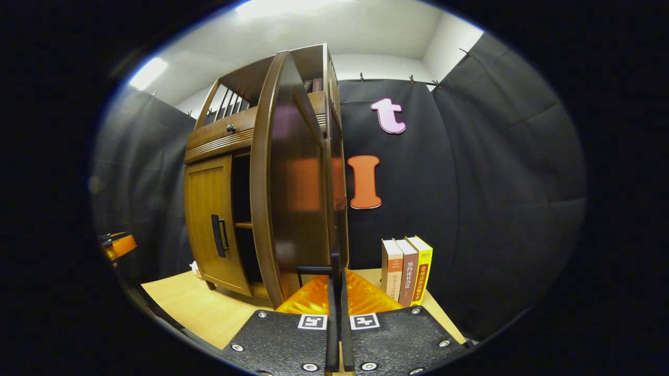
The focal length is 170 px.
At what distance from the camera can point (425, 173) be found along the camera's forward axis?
832mm

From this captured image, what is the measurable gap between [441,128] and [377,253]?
94.4 cm

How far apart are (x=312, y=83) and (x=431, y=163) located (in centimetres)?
78.6

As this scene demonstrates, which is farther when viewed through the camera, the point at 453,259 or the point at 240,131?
the point at 453,259

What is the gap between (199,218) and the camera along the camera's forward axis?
436 mm

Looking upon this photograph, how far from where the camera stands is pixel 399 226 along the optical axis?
84.6cm

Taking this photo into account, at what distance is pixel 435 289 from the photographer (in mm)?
747

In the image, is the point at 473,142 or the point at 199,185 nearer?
the point at 199,185

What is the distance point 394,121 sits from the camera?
34.44 inches

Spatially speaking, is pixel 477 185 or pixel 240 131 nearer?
pixel 240 131

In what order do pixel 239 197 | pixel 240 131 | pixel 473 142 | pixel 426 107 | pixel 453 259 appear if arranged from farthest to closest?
pixel 426 107 → pixel 453 259 → pixel 473 142 → pixel 239 197 → pixel 240 131

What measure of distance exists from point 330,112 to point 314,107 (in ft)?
0.145

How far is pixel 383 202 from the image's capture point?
2.848 ft

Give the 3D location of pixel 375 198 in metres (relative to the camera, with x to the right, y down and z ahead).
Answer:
(0.210, 0.038, 0.872)

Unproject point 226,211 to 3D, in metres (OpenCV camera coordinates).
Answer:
(-0.321, 0.067, 0.414)

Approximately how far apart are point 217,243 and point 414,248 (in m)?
0.570

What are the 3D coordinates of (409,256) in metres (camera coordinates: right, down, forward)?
(0.191, 0.190, 0.371)

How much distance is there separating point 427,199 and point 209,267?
1.094 m

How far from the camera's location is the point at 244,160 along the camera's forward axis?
1.571 ft

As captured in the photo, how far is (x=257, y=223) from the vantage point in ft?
0.382

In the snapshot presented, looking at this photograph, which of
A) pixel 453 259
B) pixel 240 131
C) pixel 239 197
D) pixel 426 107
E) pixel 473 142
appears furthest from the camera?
pixel 426 107

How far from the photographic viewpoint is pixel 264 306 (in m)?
0.442

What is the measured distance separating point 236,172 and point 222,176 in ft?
0.160
